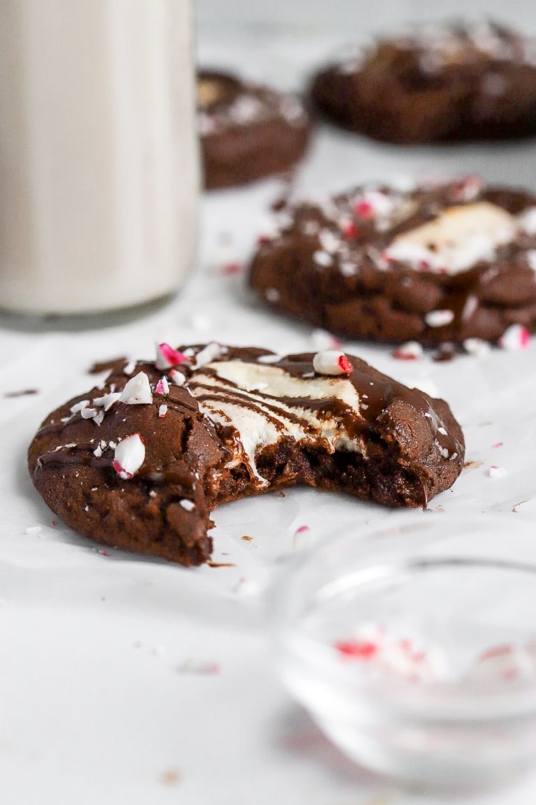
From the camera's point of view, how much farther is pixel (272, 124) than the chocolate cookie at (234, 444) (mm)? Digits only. 160
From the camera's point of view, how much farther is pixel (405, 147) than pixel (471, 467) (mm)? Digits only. 167
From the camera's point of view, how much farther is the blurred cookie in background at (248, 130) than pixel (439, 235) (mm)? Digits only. 79
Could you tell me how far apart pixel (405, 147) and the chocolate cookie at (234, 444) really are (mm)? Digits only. 206
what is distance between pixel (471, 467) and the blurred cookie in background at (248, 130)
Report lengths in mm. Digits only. 171
